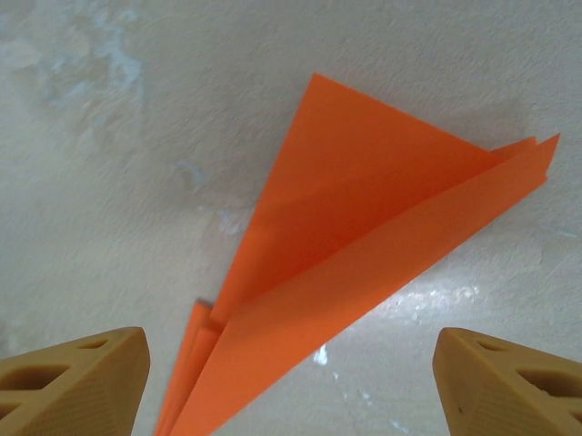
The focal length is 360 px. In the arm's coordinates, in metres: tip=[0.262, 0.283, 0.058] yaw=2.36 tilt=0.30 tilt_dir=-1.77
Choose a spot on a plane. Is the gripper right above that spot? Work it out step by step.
Plane: at (364, 255)
Going straight down, the gripper lands at: (306, 298)
Error right in the image: about 0.019 m
Error up in the image: about 0.015 m
Image right, in the arm's axes = (cos(yaw), sin(yaw)) = (cos(2.36), sin(2.36)) = (-0.710, 0.704)
Image up, in the arm's axes = (-sin(yaw), cos(yaw)) = (-0.704, -0.710)
Move = error right * image right + error up * image up = 0.019 * (-0.710, 0.704) + 0.015 * (-0.704, -0.710) = (-0.024, 0.003) m
Target = tip + move = (0.262, 0.283) + (-0.024, 0.003) = (0.238, 0.286) m
Length of the move = sqrt((-0.024)^2 + 0.003^2) = 0.024 m
Lined up (within 0.02 m)? 0.024 >= 0.02, so no
